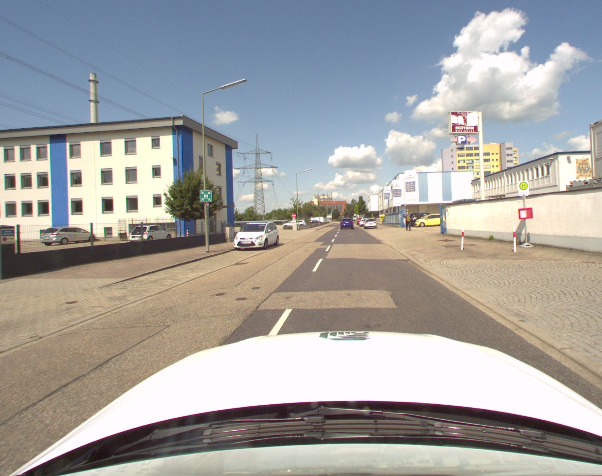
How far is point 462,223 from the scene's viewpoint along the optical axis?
16.9 m

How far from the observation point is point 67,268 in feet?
39.4

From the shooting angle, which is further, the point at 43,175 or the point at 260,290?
the point at 43,175

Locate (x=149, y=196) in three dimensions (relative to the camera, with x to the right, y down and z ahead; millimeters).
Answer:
(-15398, -4411, 33792)

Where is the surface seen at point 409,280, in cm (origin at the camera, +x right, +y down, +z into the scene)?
(276, 106, 739)

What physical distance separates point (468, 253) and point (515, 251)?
5.17 ft

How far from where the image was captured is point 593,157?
13.0 metres

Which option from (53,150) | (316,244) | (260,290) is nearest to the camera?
(260,290)

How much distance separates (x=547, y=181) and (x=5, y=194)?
206 ft

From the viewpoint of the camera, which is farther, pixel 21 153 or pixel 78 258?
pixel 21 153

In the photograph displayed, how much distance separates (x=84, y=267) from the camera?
12392 millimetres

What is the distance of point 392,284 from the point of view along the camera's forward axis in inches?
284

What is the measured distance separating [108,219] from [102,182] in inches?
157

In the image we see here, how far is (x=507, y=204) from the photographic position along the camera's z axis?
12.7 metres

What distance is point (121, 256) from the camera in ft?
46.8

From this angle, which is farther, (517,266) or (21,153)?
(21,153)

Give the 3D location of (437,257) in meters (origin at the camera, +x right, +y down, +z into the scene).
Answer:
(5.25, 0.73, 11.06)

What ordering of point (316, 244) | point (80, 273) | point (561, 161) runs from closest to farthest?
1. point (80, 273)
2. point (316, 244)
3. point (561, 161)

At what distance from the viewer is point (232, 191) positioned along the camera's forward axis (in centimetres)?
4367

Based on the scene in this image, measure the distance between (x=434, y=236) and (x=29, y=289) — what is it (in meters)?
19.3

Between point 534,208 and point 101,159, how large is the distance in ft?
128

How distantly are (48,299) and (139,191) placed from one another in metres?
28.8

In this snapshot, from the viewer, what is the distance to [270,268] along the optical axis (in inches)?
431
